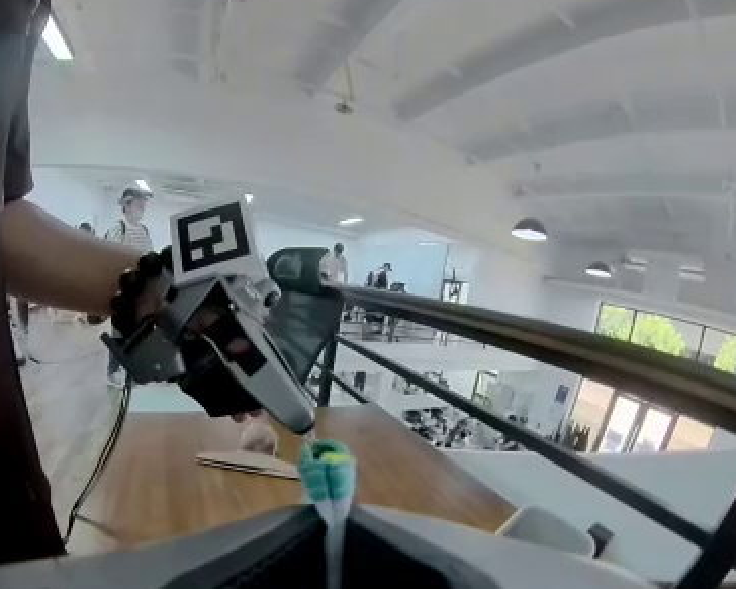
Query: How far from the camera would you say the spot at pixel (130, 138) is?
Result: 3.2 meters.
Query: Say the depth of the spot at pixel (197, 347).
Result: 0.2 meters.
Query: Now determine: the spot at pixel (405, 140) or the spot at pixel (344, 92), which is farther from the camera?
Result: The spot at pixel (405, 140).
Query: what is distance of the spot at pixel (518, 126) to the camera
Result: 4.1 meters.
